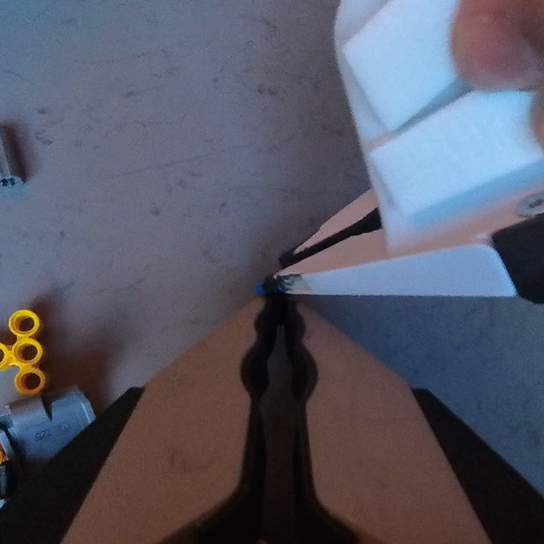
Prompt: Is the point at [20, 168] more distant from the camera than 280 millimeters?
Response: no

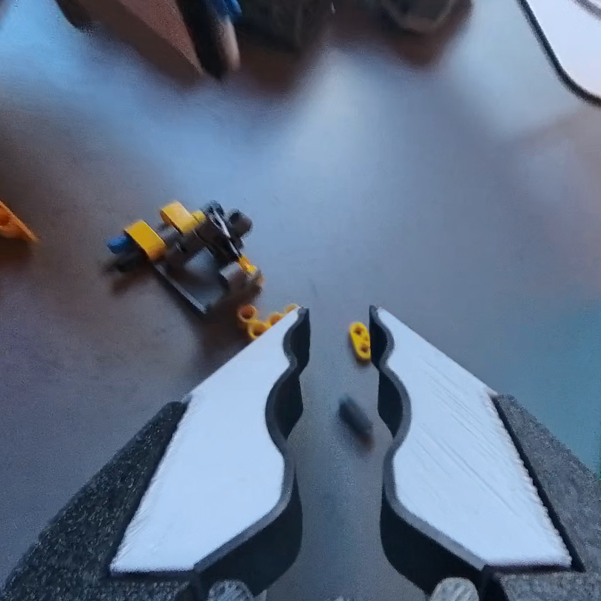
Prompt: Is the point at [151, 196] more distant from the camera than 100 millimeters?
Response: yes

